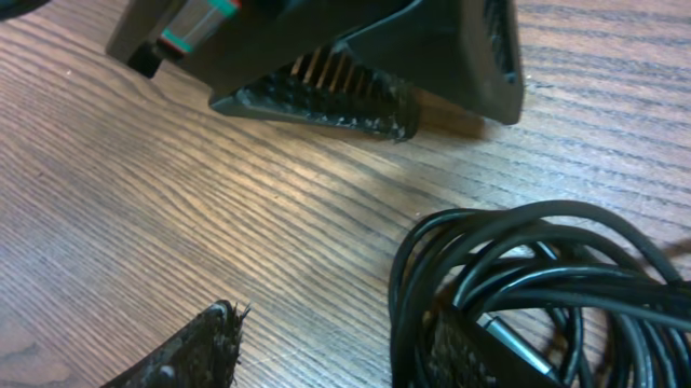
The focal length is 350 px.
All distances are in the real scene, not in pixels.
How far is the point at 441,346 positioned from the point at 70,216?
0.206m

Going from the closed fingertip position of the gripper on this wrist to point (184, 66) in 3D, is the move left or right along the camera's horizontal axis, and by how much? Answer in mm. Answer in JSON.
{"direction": "left", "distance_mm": 38}

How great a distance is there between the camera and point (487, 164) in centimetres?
14.0

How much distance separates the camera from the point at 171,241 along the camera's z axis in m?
0.174

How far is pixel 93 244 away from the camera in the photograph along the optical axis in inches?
7.33

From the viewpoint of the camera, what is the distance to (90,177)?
192mm

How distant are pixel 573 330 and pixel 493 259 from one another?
0.119 feet

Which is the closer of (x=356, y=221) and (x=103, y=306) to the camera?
(x=356, y=221)

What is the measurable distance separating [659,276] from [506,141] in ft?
0.227

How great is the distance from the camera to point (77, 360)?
18.1cm

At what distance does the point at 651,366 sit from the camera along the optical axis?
0.110 meters

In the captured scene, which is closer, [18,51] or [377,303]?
[377,303]

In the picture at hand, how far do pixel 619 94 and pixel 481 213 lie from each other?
6.8 centimetres

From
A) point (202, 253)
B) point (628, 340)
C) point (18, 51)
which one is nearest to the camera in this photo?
point (628, 340)

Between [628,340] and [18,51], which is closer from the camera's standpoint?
[628,340]

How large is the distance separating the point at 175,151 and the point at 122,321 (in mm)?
91

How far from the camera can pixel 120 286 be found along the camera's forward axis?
179mm

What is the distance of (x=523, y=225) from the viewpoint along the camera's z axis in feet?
0.399

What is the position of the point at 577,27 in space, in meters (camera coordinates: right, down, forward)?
(0.093, -0.065, 0.137)

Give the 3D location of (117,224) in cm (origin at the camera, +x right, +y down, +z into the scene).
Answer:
(-11.9, 1.7, 18.4)

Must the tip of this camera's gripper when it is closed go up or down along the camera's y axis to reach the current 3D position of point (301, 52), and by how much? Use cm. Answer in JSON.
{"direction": "up", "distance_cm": 6.2}

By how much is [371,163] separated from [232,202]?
69 millimetres

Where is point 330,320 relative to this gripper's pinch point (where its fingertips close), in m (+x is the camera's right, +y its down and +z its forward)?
(-0.005, 0.020, 0.054)

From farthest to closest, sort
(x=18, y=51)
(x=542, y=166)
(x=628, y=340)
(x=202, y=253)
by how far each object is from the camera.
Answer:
1. (x=18, y=51)
2. (x=202, y=253)
3. (x=542, y=166)
4. (x=628, y=340)

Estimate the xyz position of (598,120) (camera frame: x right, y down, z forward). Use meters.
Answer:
(0.097, -0.027, 0.131)

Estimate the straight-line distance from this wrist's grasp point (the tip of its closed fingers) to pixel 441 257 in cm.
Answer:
4.8

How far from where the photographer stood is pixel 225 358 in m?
0.080
